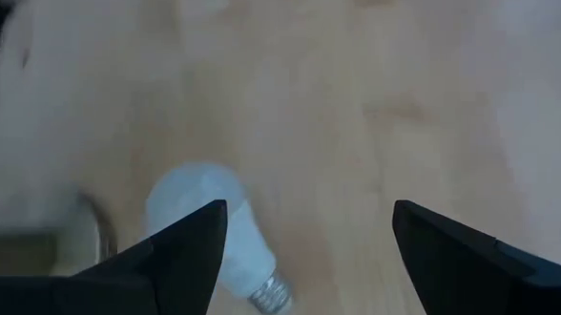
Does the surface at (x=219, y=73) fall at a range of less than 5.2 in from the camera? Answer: No.
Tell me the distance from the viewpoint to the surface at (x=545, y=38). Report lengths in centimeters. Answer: 22.3
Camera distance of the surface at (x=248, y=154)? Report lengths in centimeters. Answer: 22.2
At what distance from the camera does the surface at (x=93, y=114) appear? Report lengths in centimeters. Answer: 23.9
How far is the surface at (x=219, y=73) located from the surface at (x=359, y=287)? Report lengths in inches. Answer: 7.1
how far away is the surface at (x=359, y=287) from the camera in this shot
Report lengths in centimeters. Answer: 19.6
